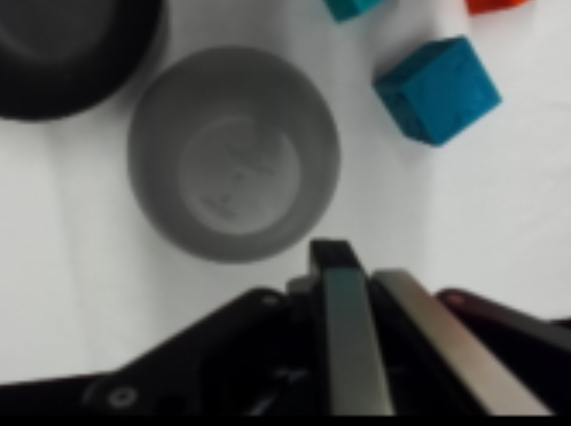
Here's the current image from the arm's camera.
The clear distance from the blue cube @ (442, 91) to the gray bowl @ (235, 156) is 4.1 cm.
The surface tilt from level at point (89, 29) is 1°.
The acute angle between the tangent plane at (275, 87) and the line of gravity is 46°.
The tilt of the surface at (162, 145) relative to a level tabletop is 41°.
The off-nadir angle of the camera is 19°.
